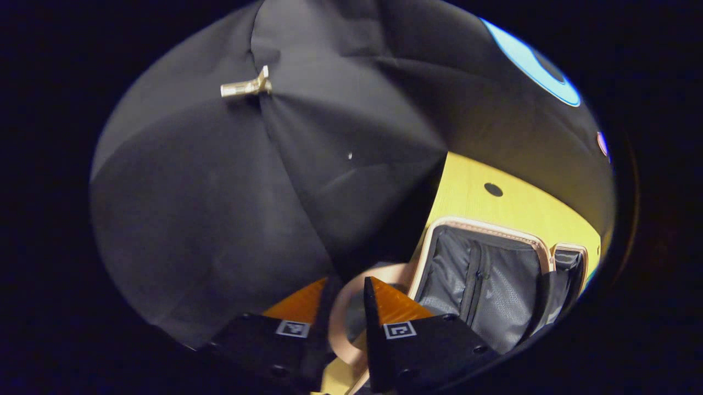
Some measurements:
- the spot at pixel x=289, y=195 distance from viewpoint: 13.8 inches
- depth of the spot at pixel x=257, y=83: 7.6 inches
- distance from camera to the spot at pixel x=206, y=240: 10.3 inches
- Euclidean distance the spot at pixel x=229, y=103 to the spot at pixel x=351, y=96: 9.7 inches
